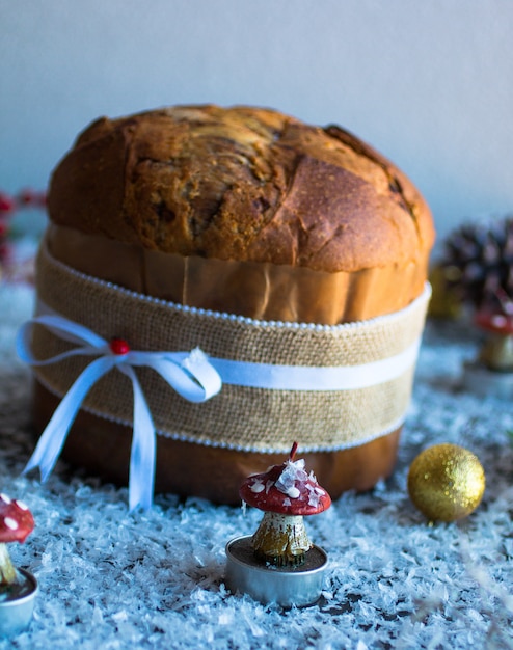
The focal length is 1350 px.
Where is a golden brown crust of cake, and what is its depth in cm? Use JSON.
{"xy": [242, 189], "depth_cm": 54.4}
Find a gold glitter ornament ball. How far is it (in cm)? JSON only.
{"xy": [446, 482], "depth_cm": 56.0}
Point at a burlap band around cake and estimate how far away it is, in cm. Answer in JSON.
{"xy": [232, 345], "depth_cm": 54.3}
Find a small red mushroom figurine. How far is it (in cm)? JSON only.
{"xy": [284, 510], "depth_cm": 47.8}
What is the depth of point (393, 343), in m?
0.581
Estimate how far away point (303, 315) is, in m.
0.547
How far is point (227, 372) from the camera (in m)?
0.547
